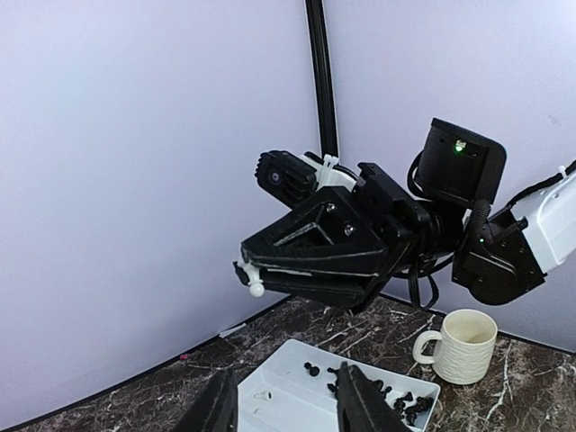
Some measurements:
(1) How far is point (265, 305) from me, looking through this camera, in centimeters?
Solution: 69.6
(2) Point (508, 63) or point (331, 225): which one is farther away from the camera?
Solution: point (508, 63)
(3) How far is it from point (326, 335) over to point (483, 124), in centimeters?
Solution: 49.6
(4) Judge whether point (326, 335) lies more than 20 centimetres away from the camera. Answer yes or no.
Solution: yes
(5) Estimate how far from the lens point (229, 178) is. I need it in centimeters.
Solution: 58.2
